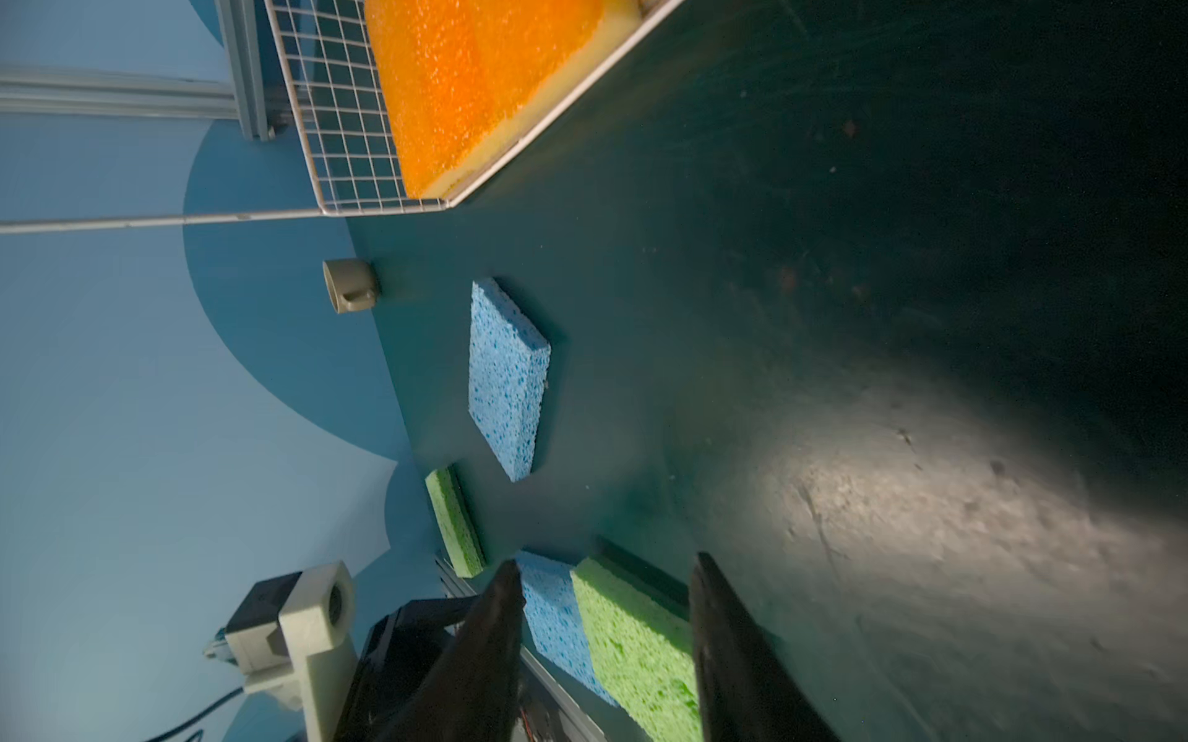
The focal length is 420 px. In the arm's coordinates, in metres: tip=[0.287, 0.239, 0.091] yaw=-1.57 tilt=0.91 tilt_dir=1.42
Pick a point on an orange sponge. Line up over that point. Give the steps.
Orange sponge: pixel (480, 63)
Spot straight below the gripper: (779, 444)
Gap right in the picture ≈ -0.124 m
Gap up in the picture ≈ 0.120 m
Picture right, in the arm's axes = (cos(yaw), sin(yaw)) = (cos(-1.57), sin(-1.57)) = (0.001, -1.000)
Picture up, in the arm's axes = (-sin(yaw), cos(yaw)) = (1.000, 0.001)
Move = gap right × picture right + gap up × picture up = -0.124 × (0.001, -1.000) + 0.120 × (1.000, 0.001) = (0.120, 0.124) m
Target = tip + move = (0.287, 0.239) + (0.120, 0.124) = (0.407, 0.363) m
Distance to move = √(0.120² + 0.124²) = 0.173 m
Lined up to begin with (within 0.02 m)? 0.173 ≥ 0.02, so no
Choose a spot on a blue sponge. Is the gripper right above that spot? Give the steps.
Blue sponge: pixel (509, 349)
Spot straight below the gripper: (779, 444)
Gap right in the picture ≈ -0.164 m
Gap up in the picture ≈ -0.013 m (as if seen from straight overhead; perspective puts the point's pixel above the landing spot)
Picture right, in the arm's axes = (cos(yaw), sin(yaw)) = (cos(-1.57), sin(-1.57)) = (0.001, -1.000)
Picture up, in the arm's axes = (-sin(yaw), cos(yaw)) = (1.000, 0.001)
Move = gap right × picture right + gap up × picture up = -0.164 × (0.001, -1.000) + (-0.013) × (1.000, 0.001) = (-0.013, 0.164) m
Target = tip + move = (0.287, 0.239) + (-0.013, 0.164) = (0.274, 0.403) m
Distance to move = √((-0.013)² + 0.164²) = 0.165 m
Lined up (within 0.02 m)? 0.165 ≥ 0.02, so no
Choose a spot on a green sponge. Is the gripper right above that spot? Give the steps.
Green sponge: pixel (455, 527)
Spot straight below the gripper: (779, 444)
Gap right in the picture ≈ -0.327 m
Gap up in the picture ≈ -0.259 m
Picture right, in the arm's axes = (cos(yaw), sin(yaw)) = (cos(-1.57), sin(-1.57)) = (0.001, -1.000)
Picture up, in the arm's axes = (-sin(yaw), cos(yaw)) = (1.000, 0.001)
Move = gap right × picture right + gap up × picture up = -0.327 × (0.001, -1.000) + (-0.259) × (1.000, 0.001) = (-0.259, 0.327) m
Target = tip + move = (0.287, 0.239) + (-0.259, 0.327) = (0.028, 0.566) m
Distance to move = √((-0.259)² + 0.327²) = 0.417 m
Lined up (within 0.02 m)? 0.417 ≥ 0.02, so no
